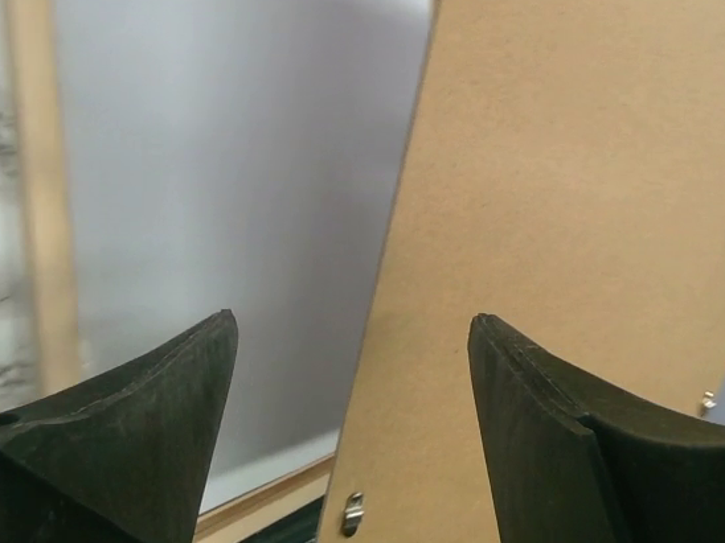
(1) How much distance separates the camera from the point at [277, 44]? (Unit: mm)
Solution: 343 mm or so.
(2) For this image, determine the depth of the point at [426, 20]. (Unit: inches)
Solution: Estimated at 17.7 in.
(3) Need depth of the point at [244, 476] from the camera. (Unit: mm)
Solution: About 353 mm from the camera.
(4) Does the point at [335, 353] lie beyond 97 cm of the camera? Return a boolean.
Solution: false
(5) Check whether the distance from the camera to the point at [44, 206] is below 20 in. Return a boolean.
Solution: true
